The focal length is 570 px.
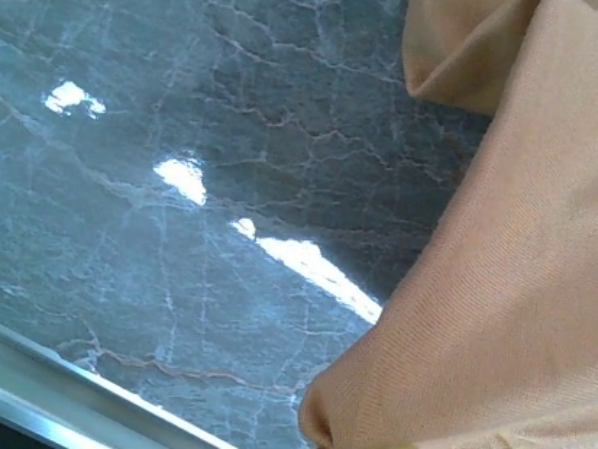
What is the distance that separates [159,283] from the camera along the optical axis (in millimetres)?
139

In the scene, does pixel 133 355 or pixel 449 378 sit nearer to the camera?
pixel 449 378

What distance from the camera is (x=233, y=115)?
0.404 ft

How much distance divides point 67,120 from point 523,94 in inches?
3.60

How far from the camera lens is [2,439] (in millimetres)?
156

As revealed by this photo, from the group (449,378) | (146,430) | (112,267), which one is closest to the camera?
(449,378)

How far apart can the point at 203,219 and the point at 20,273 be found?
0.047 m

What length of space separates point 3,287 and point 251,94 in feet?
0.253

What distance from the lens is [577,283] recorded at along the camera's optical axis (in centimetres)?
10.7

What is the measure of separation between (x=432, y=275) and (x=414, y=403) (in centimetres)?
2.1

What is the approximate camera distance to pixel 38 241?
0.445 ft

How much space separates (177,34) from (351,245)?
59 millimetres

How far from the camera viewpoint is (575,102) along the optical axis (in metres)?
0.099

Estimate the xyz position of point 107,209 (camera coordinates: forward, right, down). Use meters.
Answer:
(0.132, -0.043, -0.003)

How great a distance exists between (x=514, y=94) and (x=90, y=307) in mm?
109

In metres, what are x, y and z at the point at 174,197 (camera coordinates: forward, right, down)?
(0.131, -0.028, -0.006)

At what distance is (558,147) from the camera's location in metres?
0.101

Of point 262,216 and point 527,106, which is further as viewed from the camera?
point 262,216

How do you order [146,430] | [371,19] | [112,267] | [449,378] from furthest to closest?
[146,430], [112,267], [371,19], [449,378]

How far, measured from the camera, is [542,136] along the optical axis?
0.099 metres

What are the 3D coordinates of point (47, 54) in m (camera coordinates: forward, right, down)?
(0.119, -0.050, -0.034)

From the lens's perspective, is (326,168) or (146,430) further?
(146,430)

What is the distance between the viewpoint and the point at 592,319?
0.107 m
